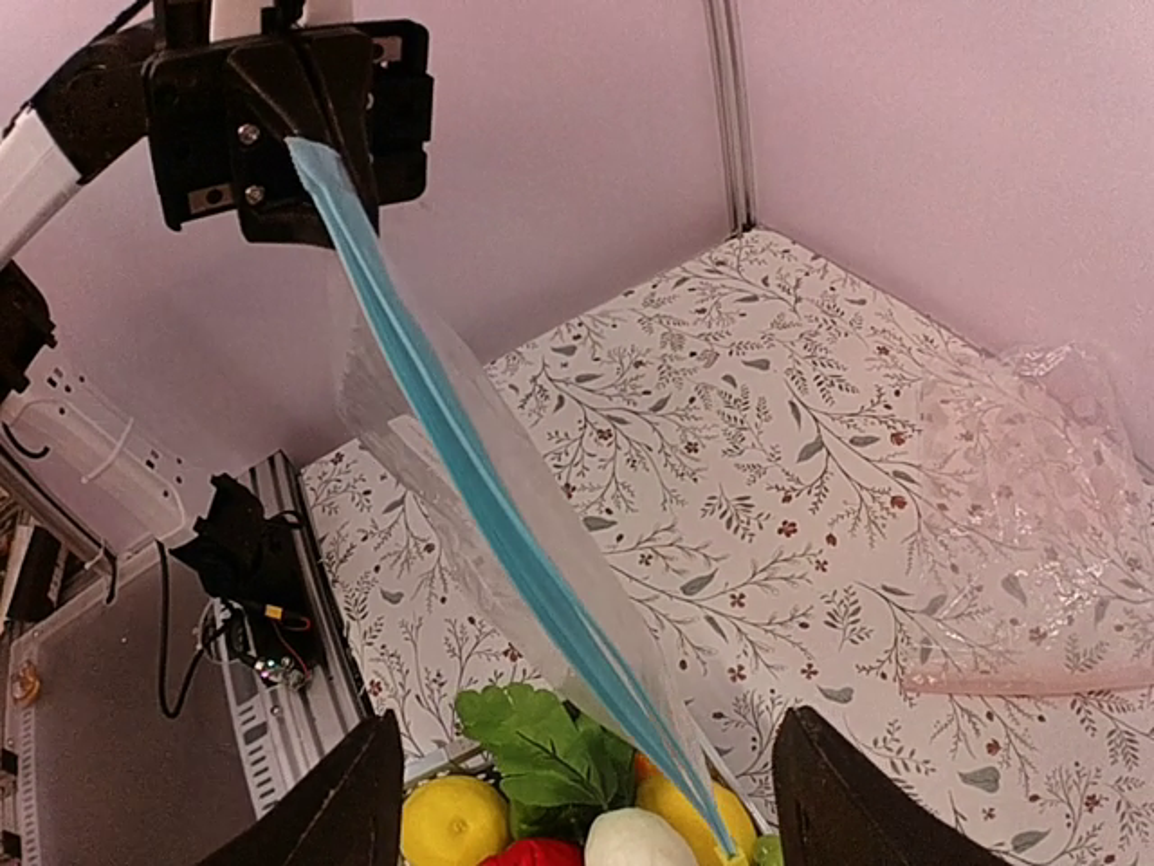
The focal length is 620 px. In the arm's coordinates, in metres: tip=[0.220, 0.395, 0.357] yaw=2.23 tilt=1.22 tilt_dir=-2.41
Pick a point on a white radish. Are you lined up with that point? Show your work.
White radish: pixel (626, 838)
Going straight down, the gripper lands at: (679, 845)
Error right in the image ≈ -0.024 m
Error up in the image ≈ 0.005 m
Image right, in the arm's axes = (cos(yaw), sin(yaw)) = (cos(2.23), sin(2.23)) = (-0.612, 0.790)
Image up, in the arm's axes = (-sin(yaw), cos(yaw)) = (-0.790, -0.612)
Move = error right × image right + error up × image up = -0.024 × (-0.612, 0.790) + 0.005 × (-0.790, -0.612) = (0.011, -0.022) m
Goal = tip + move = (0.220, 0.395) + (0.011, -0.022) = (0.231, 0.373) m
Length of the move = √(0.011² + (-0.022)²) = 0.025 m
Lined up (within 0.02 m)? 0.025 ≥ 0.02, so no
